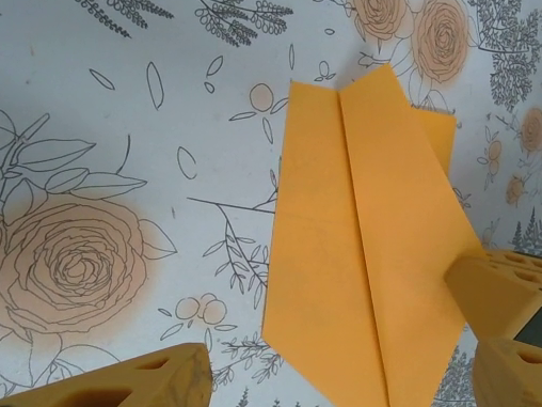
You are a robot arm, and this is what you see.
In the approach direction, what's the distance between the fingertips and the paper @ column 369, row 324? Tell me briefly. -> About 0.089 m.
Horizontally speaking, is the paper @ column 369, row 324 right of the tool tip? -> Yep
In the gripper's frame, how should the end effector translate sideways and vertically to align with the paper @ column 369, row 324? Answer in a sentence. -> The gripper should go 0.015 m right and 0.067 m down.
